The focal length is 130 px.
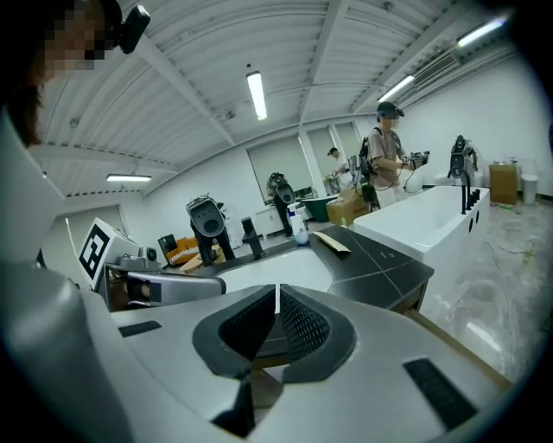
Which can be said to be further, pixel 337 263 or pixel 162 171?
pixel 162 171

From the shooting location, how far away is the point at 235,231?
368.4 cm

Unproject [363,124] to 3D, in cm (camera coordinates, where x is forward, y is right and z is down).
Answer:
(314.2, 271.9, -306.7)

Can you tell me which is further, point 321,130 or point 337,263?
point 321,130

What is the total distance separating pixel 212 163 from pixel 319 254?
13.162 ft

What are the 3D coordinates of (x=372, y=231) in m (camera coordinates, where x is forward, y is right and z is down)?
(0.816, 0.683, 0.073)

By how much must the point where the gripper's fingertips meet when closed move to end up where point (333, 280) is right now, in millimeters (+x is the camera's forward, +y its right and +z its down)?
(173, 140, 87)

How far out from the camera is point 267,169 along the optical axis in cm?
360.4

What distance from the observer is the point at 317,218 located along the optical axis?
10.775 feet

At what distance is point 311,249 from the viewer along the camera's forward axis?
18.86 inches

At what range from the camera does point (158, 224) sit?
141.21 inches

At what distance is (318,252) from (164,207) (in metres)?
4.944

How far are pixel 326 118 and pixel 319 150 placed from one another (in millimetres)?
1000

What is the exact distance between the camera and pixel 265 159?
355.2 centimetres

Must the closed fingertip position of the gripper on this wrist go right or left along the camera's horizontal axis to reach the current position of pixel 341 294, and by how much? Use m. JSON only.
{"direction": "right", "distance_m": 0.138}

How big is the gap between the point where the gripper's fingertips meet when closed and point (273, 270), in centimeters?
34.8

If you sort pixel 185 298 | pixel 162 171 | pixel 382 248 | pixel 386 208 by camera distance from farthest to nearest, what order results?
pixel 162 171
pixel 386 208
pixel 382 248
pixel 185 298

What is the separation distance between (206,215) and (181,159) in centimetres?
306.1

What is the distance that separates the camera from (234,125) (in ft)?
8.595

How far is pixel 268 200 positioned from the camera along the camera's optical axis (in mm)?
3719

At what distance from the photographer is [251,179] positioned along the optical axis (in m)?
3.542

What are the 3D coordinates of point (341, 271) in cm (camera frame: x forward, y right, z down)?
(30.0, 16.2, 12.6)

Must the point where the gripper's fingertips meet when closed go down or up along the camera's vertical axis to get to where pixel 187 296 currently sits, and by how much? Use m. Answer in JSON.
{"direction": "down", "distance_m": 0.022}

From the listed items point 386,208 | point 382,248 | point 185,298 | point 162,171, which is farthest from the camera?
point 162,171

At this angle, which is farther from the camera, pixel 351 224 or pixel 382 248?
pixel 351 224

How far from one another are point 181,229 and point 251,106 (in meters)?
3.935

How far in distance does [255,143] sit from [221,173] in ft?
4.224
